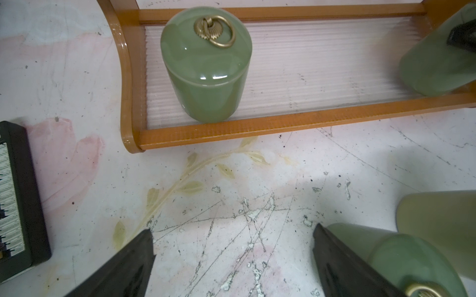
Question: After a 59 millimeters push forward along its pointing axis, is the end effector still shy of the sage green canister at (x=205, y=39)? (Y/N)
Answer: Y

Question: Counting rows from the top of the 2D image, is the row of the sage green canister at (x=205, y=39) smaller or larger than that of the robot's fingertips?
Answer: smaller

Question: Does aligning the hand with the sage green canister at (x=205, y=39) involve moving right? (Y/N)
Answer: N

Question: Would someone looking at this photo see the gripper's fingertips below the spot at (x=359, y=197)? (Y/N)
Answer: Y

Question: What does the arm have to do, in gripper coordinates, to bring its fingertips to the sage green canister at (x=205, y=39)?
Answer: 21 millimeters to the left, 97 millimeters up and 79 millimeters forward

